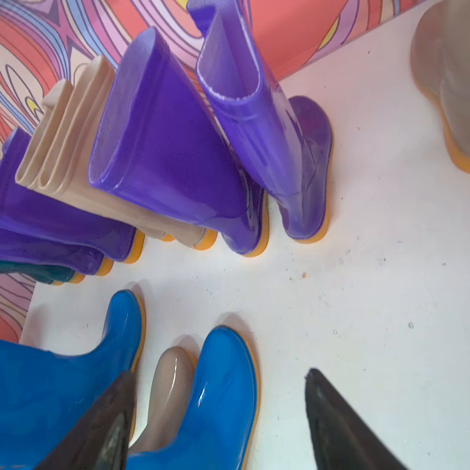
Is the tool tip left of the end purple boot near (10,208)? no
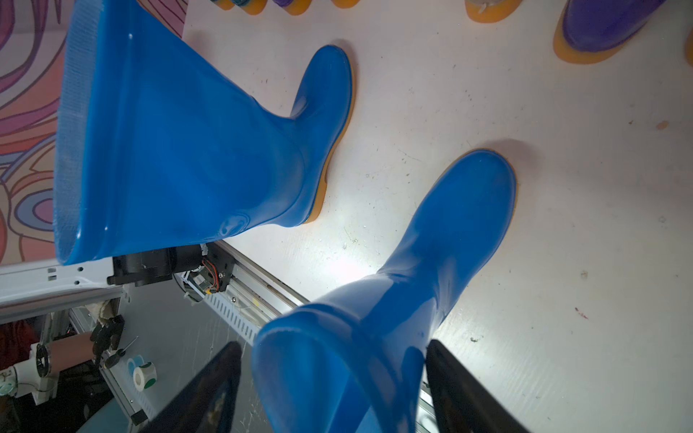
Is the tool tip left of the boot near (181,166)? no
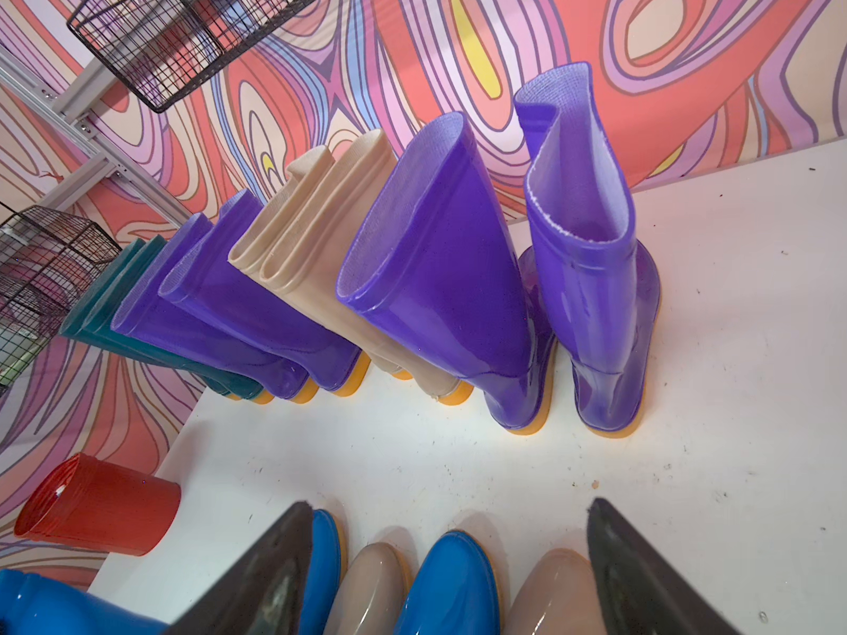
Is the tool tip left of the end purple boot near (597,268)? yes
